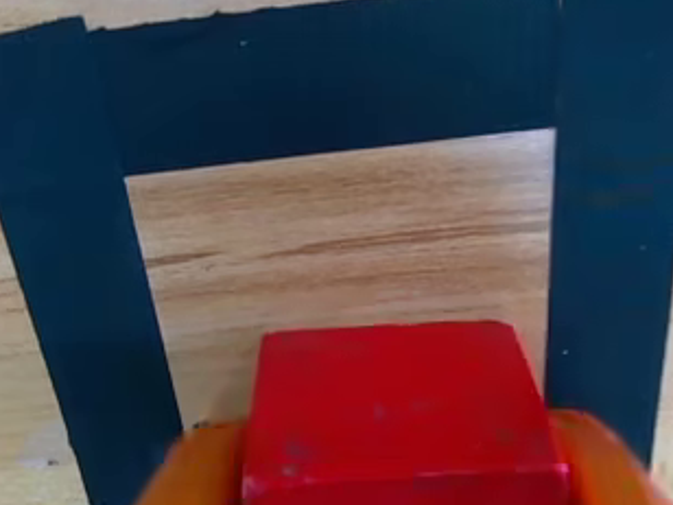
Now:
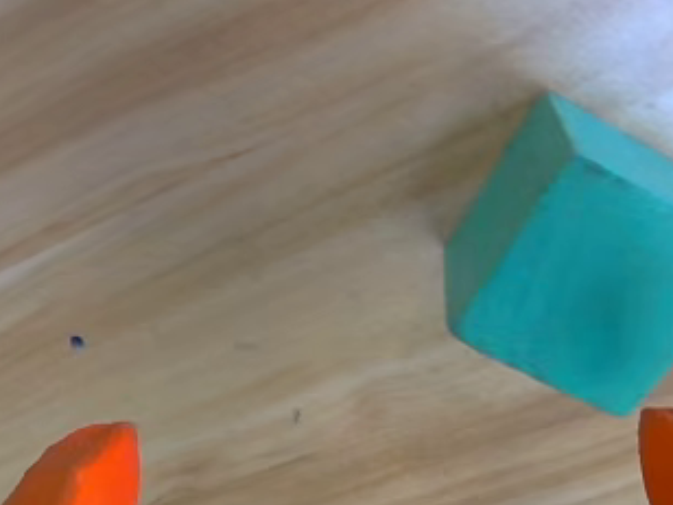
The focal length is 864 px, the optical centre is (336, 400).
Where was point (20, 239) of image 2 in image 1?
out of view
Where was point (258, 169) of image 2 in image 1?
out of view
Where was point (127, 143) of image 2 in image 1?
out of view
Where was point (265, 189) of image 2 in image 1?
out of view
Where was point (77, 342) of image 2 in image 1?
out of view
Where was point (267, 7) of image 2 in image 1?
out of view
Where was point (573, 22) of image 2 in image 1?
out of view
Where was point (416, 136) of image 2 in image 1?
out of view
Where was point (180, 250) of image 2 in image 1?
out of view
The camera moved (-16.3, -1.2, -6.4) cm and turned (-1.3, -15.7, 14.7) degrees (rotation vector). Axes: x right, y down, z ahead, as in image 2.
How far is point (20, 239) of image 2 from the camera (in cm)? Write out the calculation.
In image 1: out of view, so can't triangulate
Depth by eye ≈ 20.1 cm
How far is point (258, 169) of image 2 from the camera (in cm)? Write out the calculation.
In image 1: out of view, so can't triangulate
Depth by eye ≈ 18.7 cm
